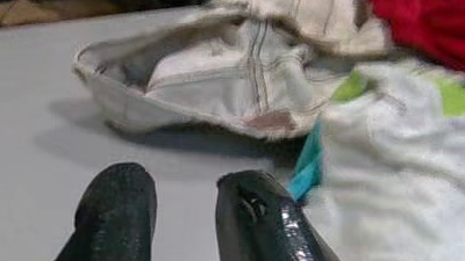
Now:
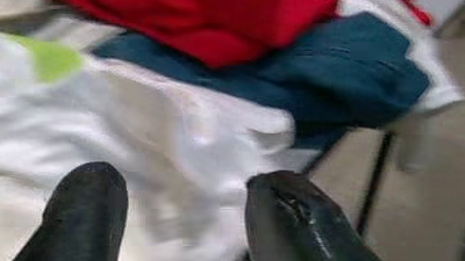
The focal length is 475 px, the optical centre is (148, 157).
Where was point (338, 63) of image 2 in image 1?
out of view
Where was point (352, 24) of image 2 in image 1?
out of view
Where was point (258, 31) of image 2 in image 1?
out of view
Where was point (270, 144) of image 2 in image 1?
out of view
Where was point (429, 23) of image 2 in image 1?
out of view
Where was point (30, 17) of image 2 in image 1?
[374, 56]
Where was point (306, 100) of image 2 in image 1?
out of view
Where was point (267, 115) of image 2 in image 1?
out of view
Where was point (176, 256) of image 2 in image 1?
out of view
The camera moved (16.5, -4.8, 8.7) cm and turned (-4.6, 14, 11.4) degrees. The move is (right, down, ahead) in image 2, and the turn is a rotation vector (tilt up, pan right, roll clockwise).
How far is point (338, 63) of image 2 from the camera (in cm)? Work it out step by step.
Same point in image 1: out of view, so can't triangulate
Depth by eye ~ 30.1 cm
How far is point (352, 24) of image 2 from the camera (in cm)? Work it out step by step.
Same point in image 1: out of view, so can't triangulate
Depth by eye ~ 32.4 cm
